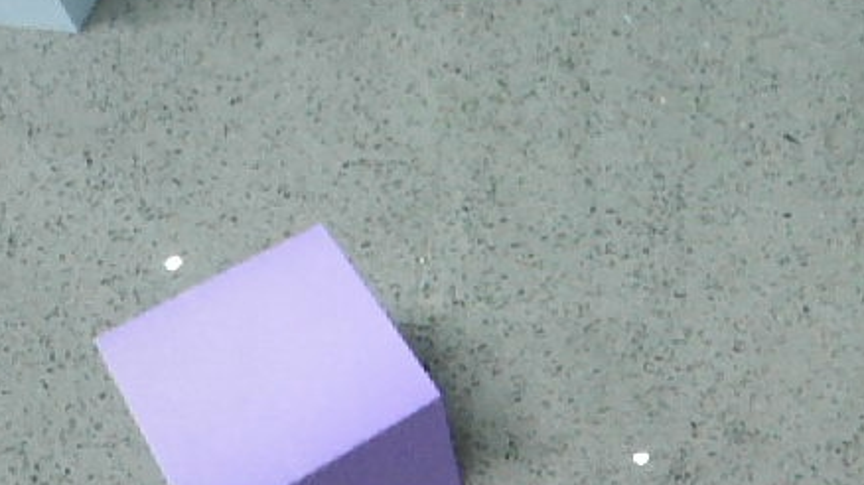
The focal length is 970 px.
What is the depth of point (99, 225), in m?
0.321
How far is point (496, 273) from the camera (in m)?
0.313
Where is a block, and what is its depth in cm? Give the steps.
Location: (292, 418)
Opposite edges: (167, 481), (412, 353)
Size in pixels = √((412 − 167)² + (481 − 353)²) = 276 px
Actual size ≈ 6.1 cm
Distance from the camera = focal length × actual size ÷ size in pixels = 970 × 6.1 ÷ 276 = 21.4 cm
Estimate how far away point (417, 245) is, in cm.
31.8
